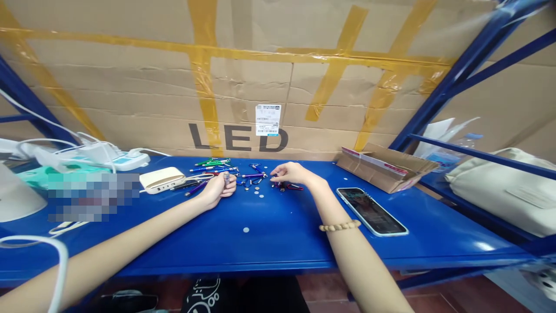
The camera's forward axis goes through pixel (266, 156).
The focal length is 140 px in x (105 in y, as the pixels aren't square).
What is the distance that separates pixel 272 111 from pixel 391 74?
0.34 metres

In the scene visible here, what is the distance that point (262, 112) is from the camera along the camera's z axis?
41.7cm

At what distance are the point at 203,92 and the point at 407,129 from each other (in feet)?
2.22

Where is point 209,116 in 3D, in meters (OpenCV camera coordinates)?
(-0.176, -0.166, 0.423)

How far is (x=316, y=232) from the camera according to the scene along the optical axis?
263 mm

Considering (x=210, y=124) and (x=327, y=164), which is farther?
(x=327, y=164)

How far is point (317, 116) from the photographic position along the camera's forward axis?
43.0 centimetres

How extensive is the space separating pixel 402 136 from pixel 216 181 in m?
0.65

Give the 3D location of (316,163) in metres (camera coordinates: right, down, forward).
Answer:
(0.195, 0.033, 0.543)

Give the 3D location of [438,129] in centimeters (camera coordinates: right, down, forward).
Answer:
(57.8, -12.3, 46.1)

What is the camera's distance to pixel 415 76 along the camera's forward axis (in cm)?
37.0

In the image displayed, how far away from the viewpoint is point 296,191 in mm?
371

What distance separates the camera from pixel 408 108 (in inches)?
17.15

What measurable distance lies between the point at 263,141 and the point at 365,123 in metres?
0.35

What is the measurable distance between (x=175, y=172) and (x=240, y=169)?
0.586 ft

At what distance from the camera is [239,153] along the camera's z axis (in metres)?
0.52

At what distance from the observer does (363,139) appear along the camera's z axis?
504mm

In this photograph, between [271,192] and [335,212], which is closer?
[335,212]

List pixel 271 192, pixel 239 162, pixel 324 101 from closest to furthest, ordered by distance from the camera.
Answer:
pixel 271 192, pixel 324 101, pixel 239 162

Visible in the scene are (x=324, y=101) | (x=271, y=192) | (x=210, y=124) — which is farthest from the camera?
(x=210, y=124)

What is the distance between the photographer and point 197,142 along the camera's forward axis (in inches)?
19.00

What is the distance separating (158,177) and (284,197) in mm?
325

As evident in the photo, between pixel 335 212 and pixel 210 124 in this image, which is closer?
pixel 335 212
